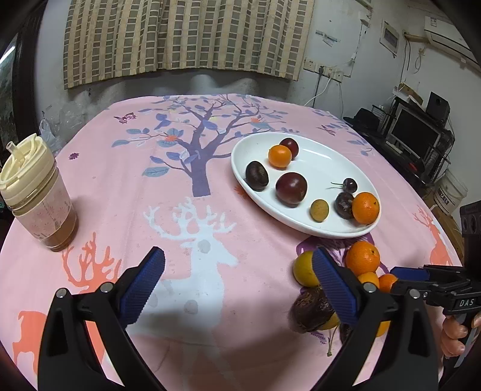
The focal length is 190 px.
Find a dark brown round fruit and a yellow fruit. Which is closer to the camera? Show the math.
Dark brown round fruit: at (291, 186), depth: about 22.3 cm
Yellow fruit: at (303, 270), depth: about 15.6 cm
Depths: 15.6 < 22.3
Closer to the camera: yellow fruit
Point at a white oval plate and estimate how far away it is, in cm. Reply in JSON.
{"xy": [318, 163], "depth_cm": 34.3}
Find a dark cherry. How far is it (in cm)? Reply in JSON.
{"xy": [289, 143], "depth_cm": 31.8}
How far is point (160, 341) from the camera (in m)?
0.110
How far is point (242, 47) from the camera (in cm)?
77.2
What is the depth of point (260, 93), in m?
1.029
